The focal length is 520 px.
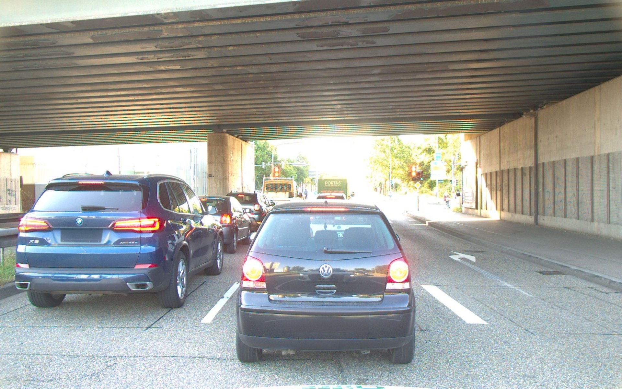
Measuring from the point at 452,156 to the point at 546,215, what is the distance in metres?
51.1

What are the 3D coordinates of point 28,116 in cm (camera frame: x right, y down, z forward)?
(-1348, -332, 2451)

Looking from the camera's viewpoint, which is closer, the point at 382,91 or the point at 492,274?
the point at 492,274

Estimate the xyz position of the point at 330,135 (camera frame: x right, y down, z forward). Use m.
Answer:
(0.96, -3.62, 35.54)

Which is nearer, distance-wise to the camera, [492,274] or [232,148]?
[492,274]

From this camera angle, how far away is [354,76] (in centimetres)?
1704

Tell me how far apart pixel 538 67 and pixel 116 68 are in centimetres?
1263

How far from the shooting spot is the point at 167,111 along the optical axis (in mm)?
23532

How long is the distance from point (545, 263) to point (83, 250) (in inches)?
389

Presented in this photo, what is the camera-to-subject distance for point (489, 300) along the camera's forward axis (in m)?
7.79

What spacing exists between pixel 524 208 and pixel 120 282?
20.8 m

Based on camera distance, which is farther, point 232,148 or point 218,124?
point 232,148

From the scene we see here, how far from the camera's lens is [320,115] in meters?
25.8

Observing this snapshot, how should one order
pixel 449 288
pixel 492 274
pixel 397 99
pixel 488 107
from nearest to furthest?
1. pixel 449 288
2. pixel 492 274
3. pixel 397 99
4. pixel 488 107

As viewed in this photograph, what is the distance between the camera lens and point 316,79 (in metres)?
17.3

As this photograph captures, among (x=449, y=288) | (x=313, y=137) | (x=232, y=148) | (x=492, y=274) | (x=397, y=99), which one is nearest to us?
(x=449, y=288)

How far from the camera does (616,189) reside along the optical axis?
50.0 ft

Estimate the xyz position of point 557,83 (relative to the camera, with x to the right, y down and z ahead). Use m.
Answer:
(8.43, -3.60, 18.27)

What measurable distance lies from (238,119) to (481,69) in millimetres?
13743

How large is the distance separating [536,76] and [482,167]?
46.8 ft

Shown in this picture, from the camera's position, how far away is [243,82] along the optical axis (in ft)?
58.6

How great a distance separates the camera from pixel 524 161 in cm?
2336

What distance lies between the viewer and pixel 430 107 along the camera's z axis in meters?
23.8
